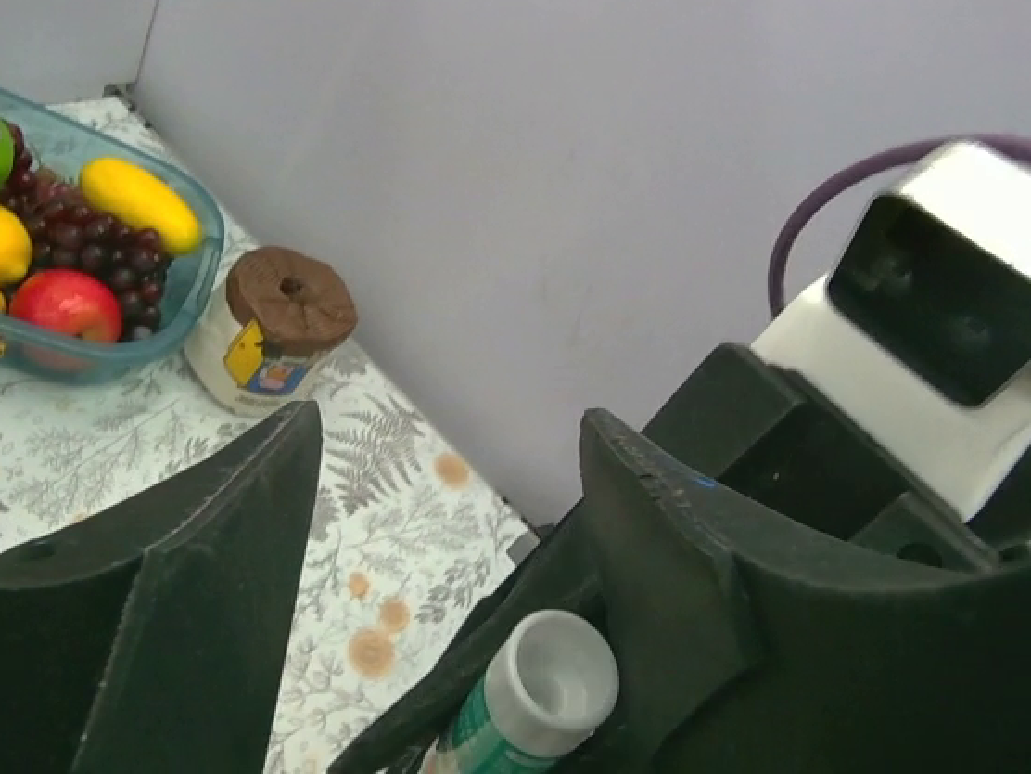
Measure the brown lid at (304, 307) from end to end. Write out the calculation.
Real size ≈ 11.0 cm
Edges: (238, 262), (347, 336)
Size in pixels = √((347 − 238)² + (336 − 262)²) = 132 px
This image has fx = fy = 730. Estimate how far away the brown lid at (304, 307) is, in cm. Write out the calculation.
Distance from the camera = focal length × real size ÷ size in pixels = 730 × 11.0 ÷ 132 = 60.8 cm
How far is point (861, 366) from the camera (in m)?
0.168
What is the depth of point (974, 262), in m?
0.137
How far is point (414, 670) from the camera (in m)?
0.593
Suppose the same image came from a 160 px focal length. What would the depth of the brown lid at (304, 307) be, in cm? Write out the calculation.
Distance from the camera = focal length × real size ÷ size in pixels = 160 × 11.0 ÷ 132 = 13.3 cm
